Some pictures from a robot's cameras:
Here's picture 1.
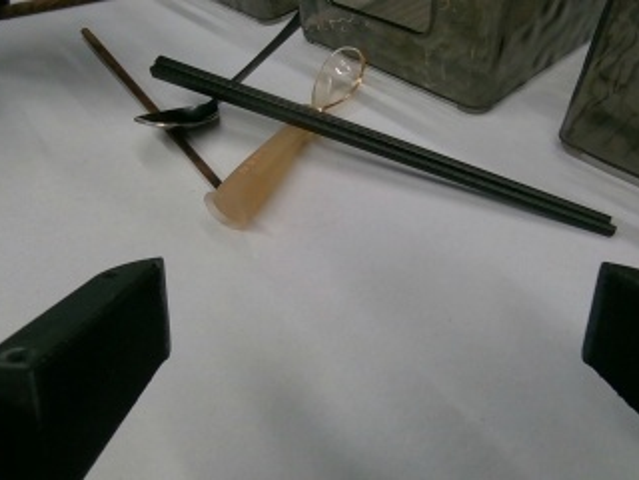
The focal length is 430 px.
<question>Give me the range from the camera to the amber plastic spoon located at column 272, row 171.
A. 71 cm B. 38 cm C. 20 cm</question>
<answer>C</answer>
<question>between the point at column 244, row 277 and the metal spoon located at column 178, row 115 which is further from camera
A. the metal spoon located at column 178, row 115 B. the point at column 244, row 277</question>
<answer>A</answer>
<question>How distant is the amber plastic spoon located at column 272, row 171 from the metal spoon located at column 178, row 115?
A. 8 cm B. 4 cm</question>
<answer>A</answer>
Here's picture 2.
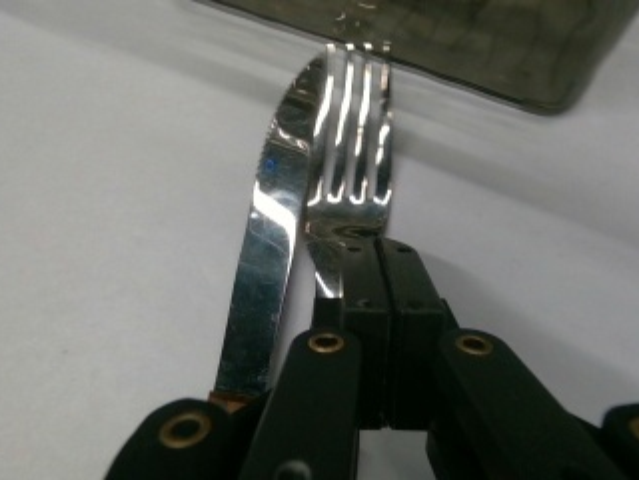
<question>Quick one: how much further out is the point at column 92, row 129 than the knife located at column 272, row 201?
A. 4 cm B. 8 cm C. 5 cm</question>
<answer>A</answer>
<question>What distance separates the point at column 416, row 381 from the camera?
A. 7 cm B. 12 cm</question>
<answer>A</answer>
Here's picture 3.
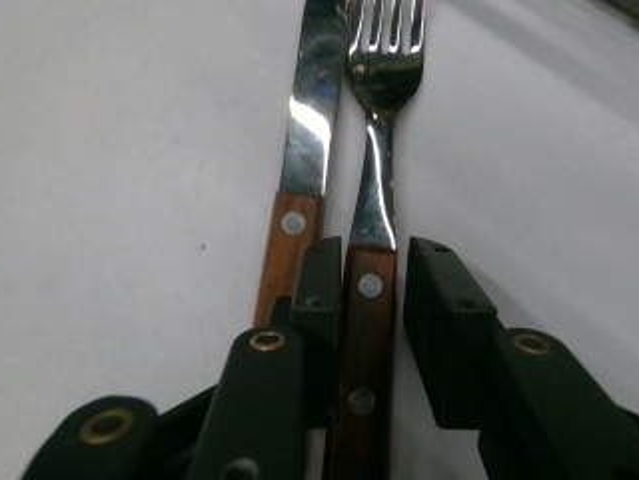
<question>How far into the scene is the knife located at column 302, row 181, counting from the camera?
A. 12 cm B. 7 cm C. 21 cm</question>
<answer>A</answer>
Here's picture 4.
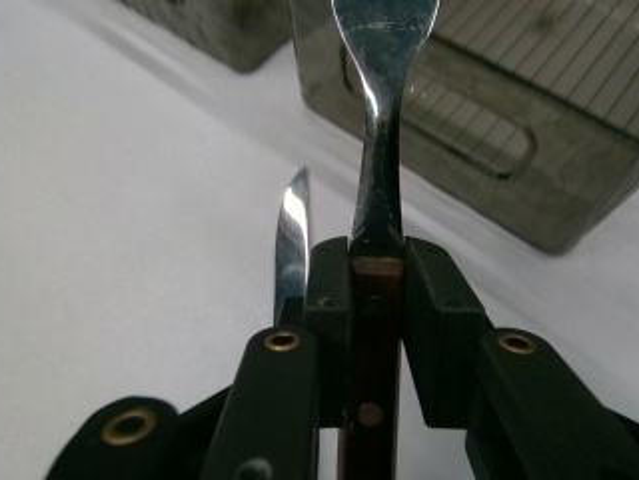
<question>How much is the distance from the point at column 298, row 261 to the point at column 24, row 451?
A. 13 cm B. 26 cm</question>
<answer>A</answer>
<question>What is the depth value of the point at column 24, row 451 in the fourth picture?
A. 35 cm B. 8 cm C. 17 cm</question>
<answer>C</answer>
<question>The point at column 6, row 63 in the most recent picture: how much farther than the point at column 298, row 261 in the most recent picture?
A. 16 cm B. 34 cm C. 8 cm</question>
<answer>C</answer>
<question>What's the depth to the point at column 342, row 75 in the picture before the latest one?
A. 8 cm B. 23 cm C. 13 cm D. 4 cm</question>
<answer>C</answer>
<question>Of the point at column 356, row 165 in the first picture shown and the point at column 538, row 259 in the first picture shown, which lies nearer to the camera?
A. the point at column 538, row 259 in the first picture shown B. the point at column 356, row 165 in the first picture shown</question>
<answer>A</answer>
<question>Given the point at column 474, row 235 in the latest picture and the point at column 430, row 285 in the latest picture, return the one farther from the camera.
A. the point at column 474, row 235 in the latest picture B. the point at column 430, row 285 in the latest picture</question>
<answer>A</answer>
